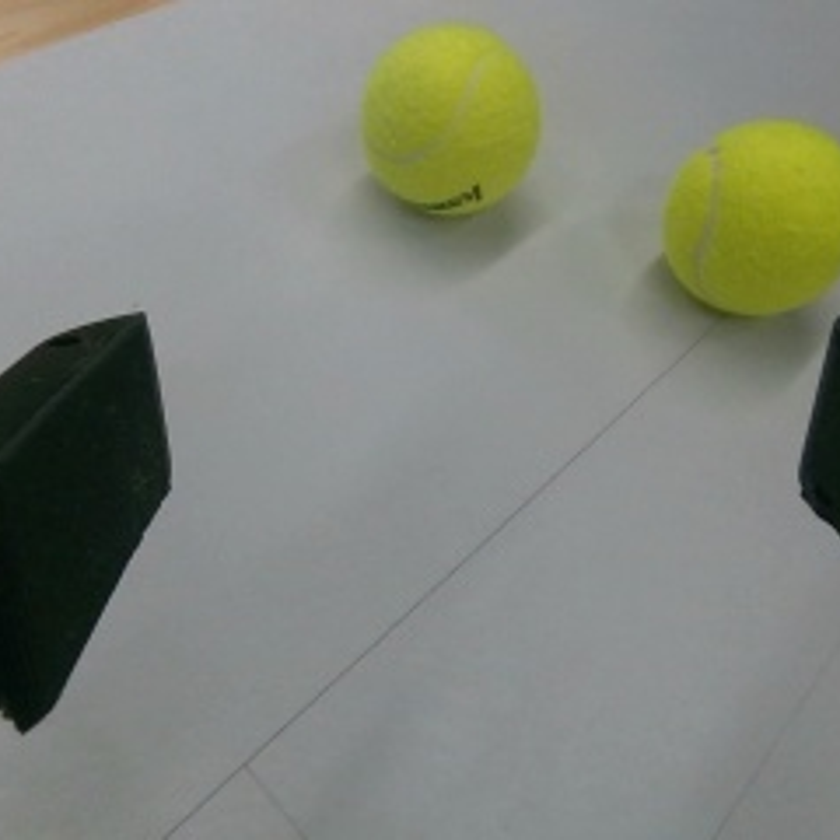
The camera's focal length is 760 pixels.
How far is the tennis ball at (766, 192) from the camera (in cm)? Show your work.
Physical span ≈ 6.3 cm
Edges: (766, 120), (766, 313)
Apparent span = 313 - 120 = 193 px
Depth = focal length × physical span / apparent span = 760 × 6.3 / 193 = 24.8 cm
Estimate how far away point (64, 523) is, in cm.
7.6
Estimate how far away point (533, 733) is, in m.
0.193
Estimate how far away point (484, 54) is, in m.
0.257
